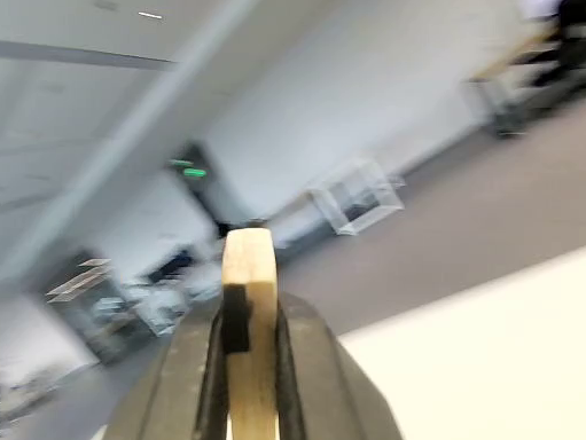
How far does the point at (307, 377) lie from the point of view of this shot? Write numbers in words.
six centimetres
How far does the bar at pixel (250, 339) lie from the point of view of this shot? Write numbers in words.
eight centimetres
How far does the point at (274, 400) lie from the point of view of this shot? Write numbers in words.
eight centimetres
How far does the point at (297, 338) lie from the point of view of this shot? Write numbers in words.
seven centimetres
